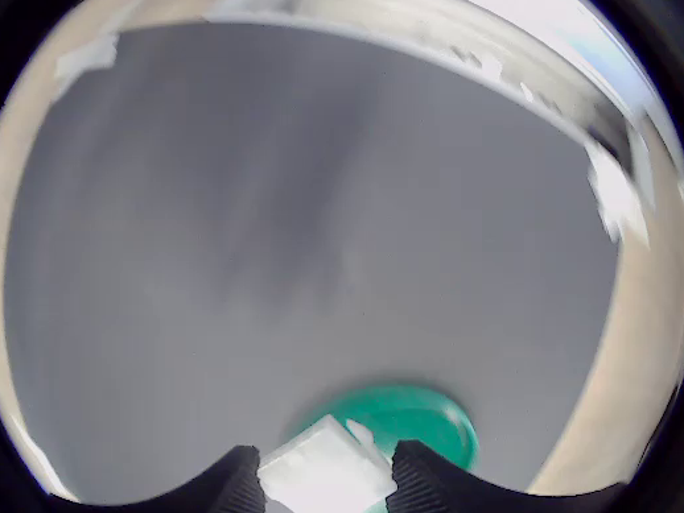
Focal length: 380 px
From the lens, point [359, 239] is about fourteen centimetres away.
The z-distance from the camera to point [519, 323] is fourteen centimetres.
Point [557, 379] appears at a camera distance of fourteen centimetres.
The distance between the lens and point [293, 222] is fourteen centimetres.
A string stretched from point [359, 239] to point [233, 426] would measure nine centimetres.
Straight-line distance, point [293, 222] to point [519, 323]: ten centimetres.
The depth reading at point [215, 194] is thirteen centimetres.
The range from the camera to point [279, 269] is thirteen centimetres.
